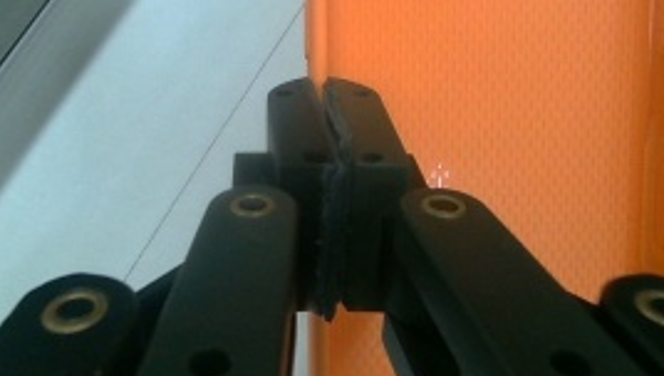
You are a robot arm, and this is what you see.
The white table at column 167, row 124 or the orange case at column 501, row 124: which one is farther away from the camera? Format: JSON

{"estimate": "white table"}

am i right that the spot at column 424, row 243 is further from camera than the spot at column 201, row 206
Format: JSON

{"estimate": false}

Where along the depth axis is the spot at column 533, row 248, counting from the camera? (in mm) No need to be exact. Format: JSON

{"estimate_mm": 111}

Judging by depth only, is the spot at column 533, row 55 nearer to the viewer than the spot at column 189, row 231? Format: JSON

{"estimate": true}

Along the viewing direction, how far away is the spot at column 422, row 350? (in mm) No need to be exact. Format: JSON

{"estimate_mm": 73}

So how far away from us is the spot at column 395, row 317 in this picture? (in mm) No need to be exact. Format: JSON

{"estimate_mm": 80}

